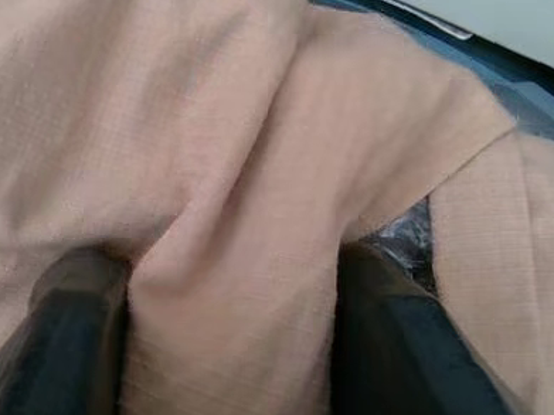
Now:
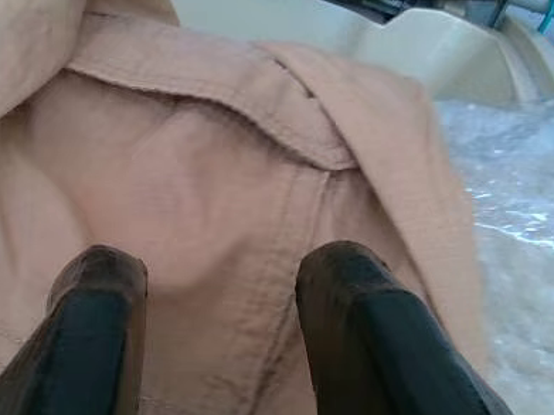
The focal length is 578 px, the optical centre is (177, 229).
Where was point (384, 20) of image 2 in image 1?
out of view
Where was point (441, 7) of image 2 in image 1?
out of view
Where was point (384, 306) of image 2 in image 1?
on the gripper
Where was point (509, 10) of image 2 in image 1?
out of view
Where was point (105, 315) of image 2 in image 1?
on the gripper
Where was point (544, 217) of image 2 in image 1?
out of view
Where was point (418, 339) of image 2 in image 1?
on the gripper
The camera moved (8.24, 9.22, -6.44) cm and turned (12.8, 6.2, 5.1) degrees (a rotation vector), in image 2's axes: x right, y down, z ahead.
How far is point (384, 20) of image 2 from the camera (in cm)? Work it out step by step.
In image 1: out of view, so can't triangulate
Depth by eye: about 41.3 cm
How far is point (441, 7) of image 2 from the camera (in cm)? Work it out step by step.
In image 1: out of view, so can't triangulate
Depth by eye: about 40.3 cm
